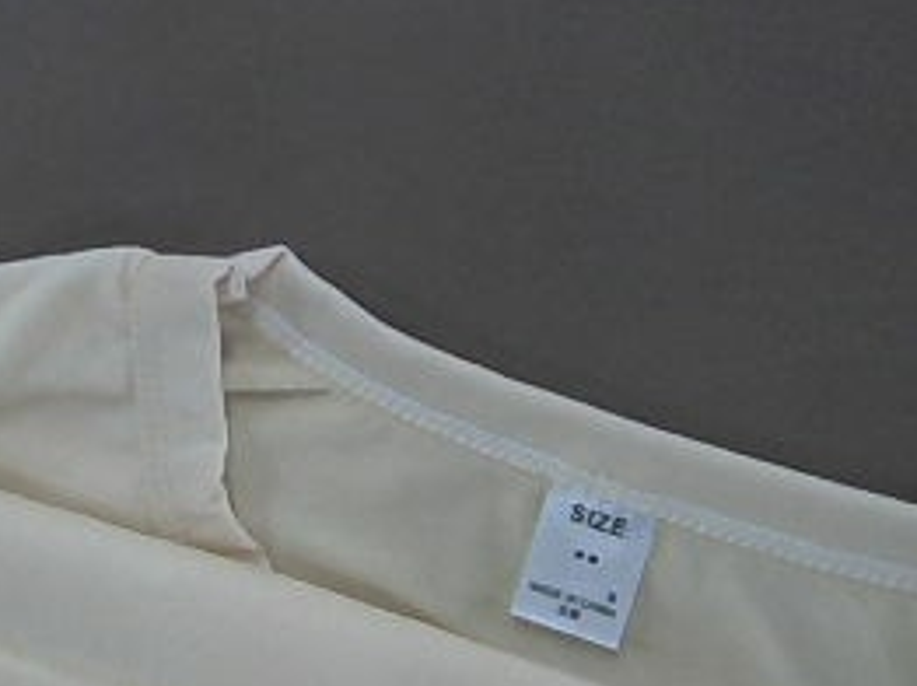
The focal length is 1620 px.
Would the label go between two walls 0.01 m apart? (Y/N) N
